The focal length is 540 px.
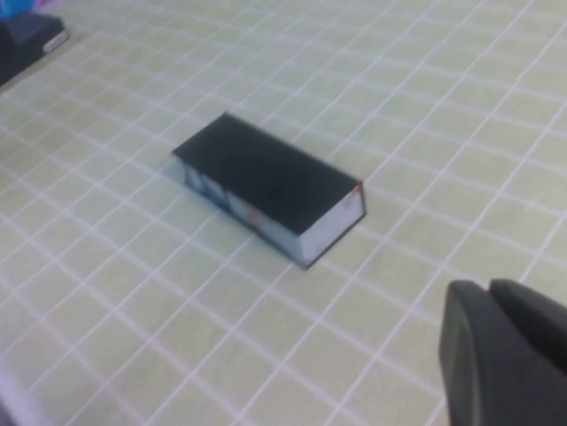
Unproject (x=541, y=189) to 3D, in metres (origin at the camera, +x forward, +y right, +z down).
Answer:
(0.432, 0.207, -0.028)

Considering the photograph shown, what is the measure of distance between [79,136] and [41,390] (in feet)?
1.10

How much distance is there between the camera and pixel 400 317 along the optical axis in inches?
14.91

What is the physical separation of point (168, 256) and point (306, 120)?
0.21 meters

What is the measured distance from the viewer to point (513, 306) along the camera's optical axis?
0.333 feet

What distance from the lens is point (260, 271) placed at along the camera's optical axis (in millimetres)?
428

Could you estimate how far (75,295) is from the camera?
17.96 inches

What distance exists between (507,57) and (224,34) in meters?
0.37

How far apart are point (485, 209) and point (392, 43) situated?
0.28 metres

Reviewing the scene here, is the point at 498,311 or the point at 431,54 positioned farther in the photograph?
the point at 431,54

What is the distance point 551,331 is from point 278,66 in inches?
23.81

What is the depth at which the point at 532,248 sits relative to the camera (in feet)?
1.30

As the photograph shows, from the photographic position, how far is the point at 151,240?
19.02 inches

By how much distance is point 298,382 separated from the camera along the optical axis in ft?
1.19

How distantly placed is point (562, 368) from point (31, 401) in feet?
1.29

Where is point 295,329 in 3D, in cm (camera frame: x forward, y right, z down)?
(39.0, 1.0, 7.6)

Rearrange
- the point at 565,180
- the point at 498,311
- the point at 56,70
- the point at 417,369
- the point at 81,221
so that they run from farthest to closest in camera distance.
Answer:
the point at 56,70, the point at 81,221, the point at 565,180, the point at 417,369, the point at 498,311

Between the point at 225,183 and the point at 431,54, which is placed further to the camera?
the point at 431,54

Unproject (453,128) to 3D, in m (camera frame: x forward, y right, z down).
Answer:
(0.507, 0.161, -0.090)

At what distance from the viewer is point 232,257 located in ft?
1.45

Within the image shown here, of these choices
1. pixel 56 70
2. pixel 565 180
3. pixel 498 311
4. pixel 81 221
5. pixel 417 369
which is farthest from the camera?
pixel 56 70

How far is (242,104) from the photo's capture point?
61.6 centimetres

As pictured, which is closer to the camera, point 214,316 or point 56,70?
point 214,316
